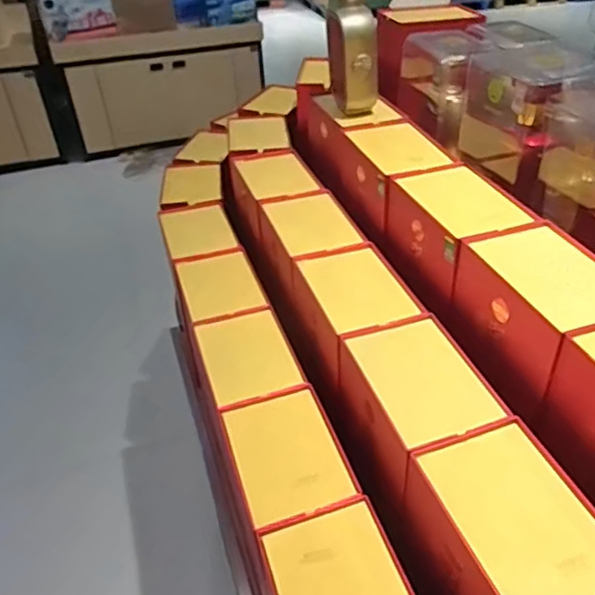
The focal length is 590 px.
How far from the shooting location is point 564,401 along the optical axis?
0.54m

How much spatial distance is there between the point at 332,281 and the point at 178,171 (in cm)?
60.1

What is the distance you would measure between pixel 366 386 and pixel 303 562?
0.622 ft

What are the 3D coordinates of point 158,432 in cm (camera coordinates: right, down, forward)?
(-45.2, 44.0, 198.0)

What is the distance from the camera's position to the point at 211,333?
2.945ft

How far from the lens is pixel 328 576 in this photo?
573 mm

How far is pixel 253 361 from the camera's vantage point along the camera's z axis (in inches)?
36.18

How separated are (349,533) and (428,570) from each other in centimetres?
9.4

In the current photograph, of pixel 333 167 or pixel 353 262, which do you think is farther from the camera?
pixel 333 167

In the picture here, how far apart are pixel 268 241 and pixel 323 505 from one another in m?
0.45

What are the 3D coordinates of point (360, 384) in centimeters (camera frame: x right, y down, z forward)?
(7.1, 9.8, 65.9)

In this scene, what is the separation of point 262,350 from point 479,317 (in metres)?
0.37

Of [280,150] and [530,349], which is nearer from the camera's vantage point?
[530,349]

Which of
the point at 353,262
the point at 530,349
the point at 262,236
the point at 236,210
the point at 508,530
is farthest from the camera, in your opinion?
the point at 236,210

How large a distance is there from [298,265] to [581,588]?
52.9 centimetres

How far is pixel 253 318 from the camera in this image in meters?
0.91

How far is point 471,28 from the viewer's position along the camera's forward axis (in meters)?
1.04

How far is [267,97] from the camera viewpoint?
1360 mm

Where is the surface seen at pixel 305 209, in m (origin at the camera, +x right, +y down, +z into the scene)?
(0.013, -0.142, 0.954)

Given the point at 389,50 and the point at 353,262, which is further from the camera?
the point at 389,50

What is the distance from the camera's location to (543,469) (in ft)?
1.76

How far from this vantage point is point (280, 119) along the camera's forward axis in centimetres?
126.3

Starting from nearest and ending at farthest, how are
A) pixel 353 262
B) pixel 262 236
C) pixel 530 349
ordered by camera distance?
1. pixel 530 349
2. pixel 353 262
3. pixel 262 236
